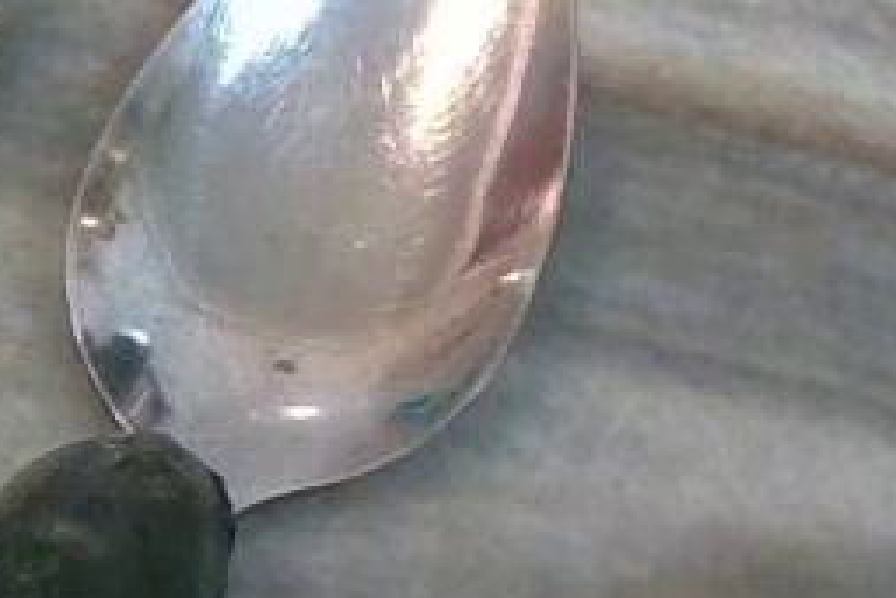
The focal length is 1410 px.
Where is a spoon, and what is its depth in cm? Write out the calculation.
Position in the image: (334, 173)
Edge pixels: (168, 35), (530, 299)
Size in pixels = √((530 - 168)² + (299 - 35)²) = 448 px
Actual size ≈ 4.0 cm
Depth = focal length × actual size / size in pixels = 1410 × 4.0 / 448 = 12.6 cm
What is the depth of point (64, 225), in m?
0.121
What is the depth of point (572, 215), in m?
0.137
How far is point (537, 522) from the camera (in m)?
0.118
